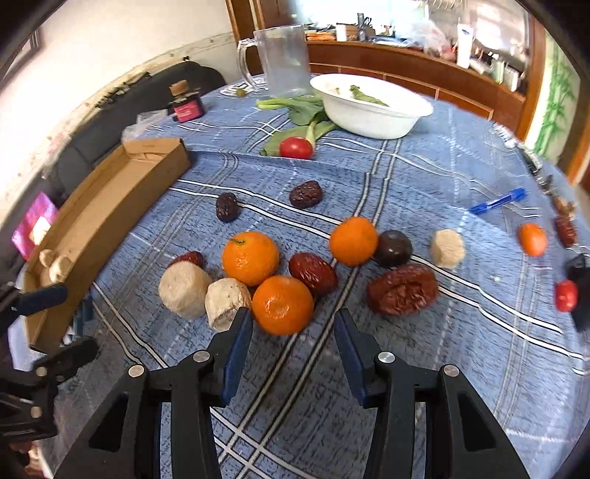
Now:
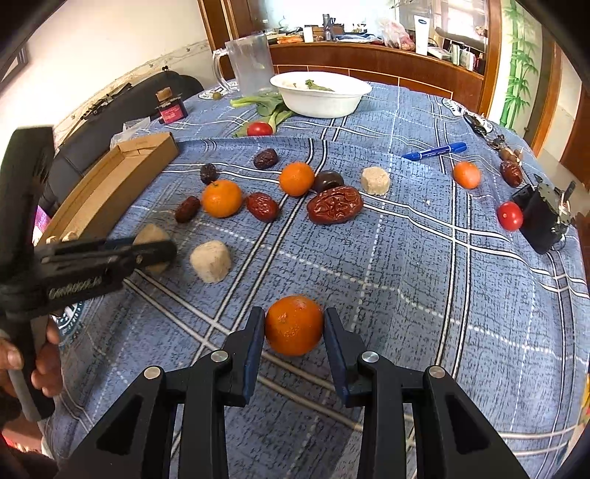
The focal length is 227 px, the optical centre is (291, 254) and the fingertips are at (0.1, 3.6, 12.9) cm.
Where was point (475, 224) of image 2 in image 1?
[537, 313]
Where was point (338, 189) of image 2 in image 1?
[413, 272]
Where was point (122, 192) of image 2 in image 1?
[123, 211]
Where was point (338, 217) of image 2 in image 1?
[406, 311]
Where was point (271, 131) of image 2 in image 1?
[311, 150]
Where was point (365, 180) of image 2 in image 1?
[438, 250]
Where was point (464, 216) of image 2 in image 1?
[528, 300]
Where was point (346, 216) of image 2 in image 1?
[416, 310]
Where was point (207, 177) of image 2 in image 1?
[226, 213]
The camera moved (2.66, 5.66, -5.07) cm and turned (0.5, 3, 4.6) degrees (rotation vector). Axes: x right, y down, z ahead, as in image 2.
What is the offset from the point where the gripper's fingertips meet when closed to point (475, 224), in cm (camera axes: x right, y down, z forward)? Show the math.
Match in image 1: (537, 313)
Lens distortion: too large to triangulate
Estimated depth ~ 15.1 cm
Right of the camera ~ 16.3 cm
Down from the camera ~ -2.6 cm
From the fingertips = (right, down, depth) - fingertips = (16.3, -2.6, 15.1) - (0.1, 3.6, 12.9) = (16.2, -6.2, 2.2) cm
Between the fingers? no
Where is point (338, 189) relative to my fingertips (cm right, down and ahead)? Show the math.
Match in image 1: (413, 272)
Lens distortion: noticeable, but triangulation still works here
Without the rotation = (413, 272) rotated by (-0.5, -3, -4.6) degrees = (399, 264)
Disparity in y = 264 - 189 = 75 px
Pixels from centre = 264 - 254 = 10 px
Depth = (focal length * move down - pixels from centre * move ahead) / disparity = (227 * 5.66 - 10 * (-5.07)) / 75 = (1284.82 - (-50.7)) / 75 = 1335.52 / 75 = 17.8 cm
Right of the camera ~ 3.8 cm
Down from the camera ~ -5.3 cm
From the fingertips = (right, down, depth) - fingertips = (3.8, -5.3, 17.8) - (0.1, 3.6, 12.9) = (3.7, -8.9, 4.9) cm
Between the fingers? no
